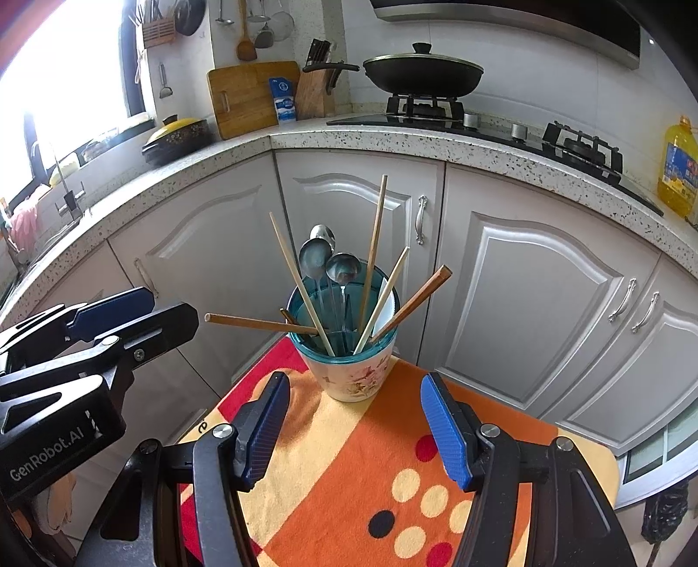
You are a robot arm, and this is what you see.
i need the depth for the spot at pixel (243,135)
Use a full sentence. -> In this image, the depth of the spot at pixel (243,135) is roughly 70 cm.
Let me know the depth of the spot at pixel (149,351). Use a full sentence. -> From where the picture was taken, the spot at pixel (149,351) is about 9 cm away.
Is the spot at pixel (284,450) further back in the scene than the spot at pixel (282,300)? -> No.
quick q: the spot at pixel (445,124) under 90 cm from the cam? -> Yes.
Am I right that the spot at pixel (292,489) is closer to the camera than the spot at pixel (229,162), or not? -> Yes.
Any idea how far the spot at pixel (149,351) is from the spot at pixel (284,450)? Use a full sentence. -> The actual distance between the spot at pixel (149,351) and the spot at pixel (284,450) is close to 26 cm.
